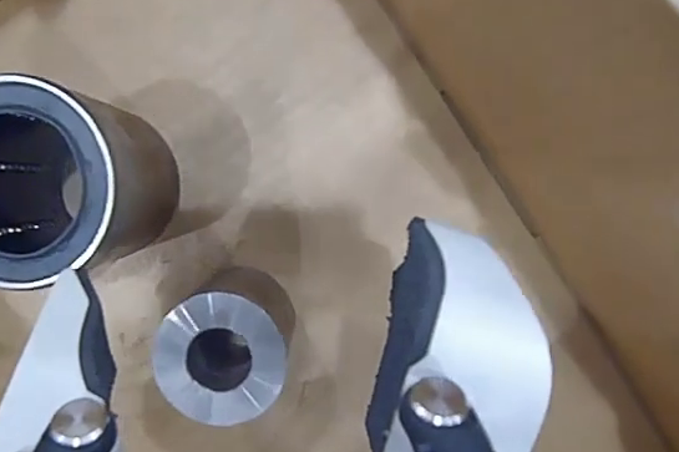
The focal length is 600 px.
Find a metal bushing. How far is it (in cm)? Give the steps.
Location: (223, 343)
Edges: (188, 296), (270, 405)
Size in the image = sqrt((270 - 188)^2 + (405 - 296)^2) = 136 px
True size: about 3.8 cm
Distance = focal length * true size / size in the image = 600 * 3.8 / 136 = 16.8 cm
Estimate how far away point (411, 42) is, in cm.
19.1
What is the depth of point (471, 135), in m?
0.19
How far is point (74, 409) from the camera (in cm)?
9.0
